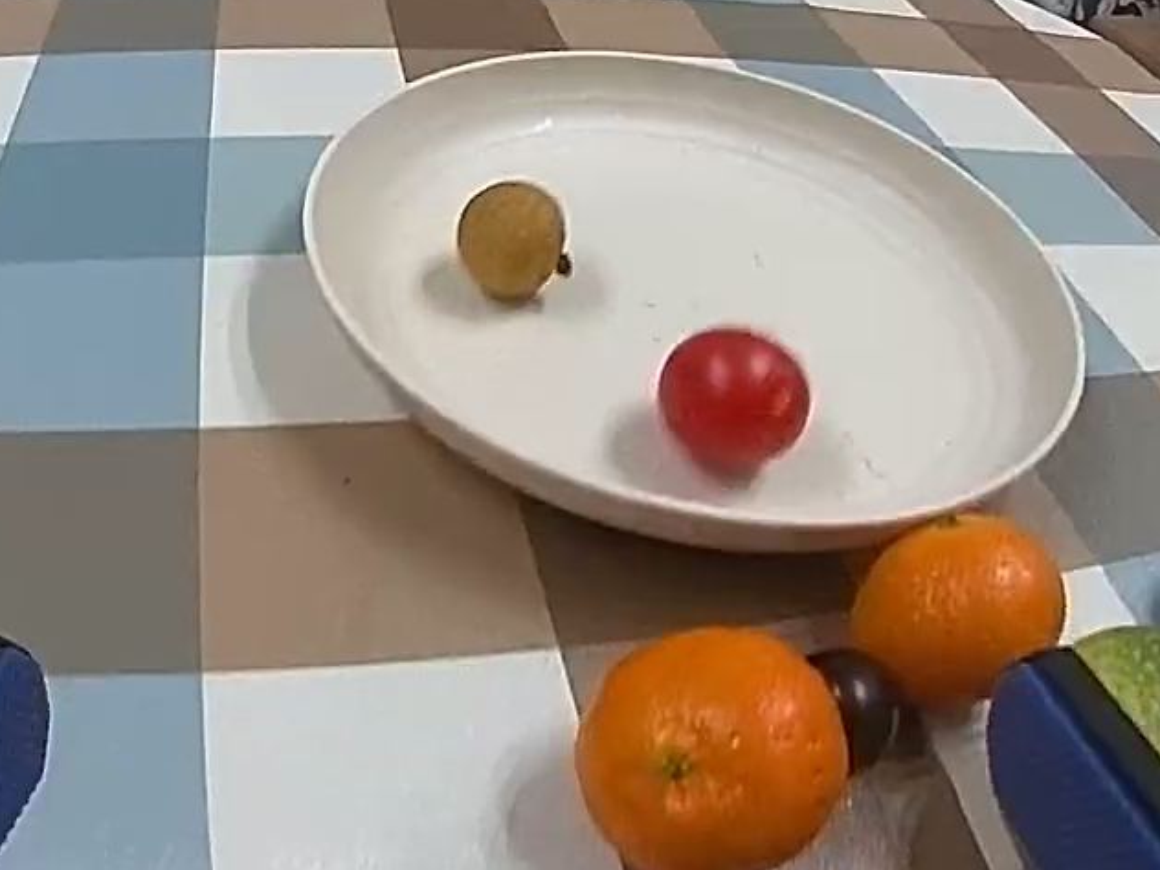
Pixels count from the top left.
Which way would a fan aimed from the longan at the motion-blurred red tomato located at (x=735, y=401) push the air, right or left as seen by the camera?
right

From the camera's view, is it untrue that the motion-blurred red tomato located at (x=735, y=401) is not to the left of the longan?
no

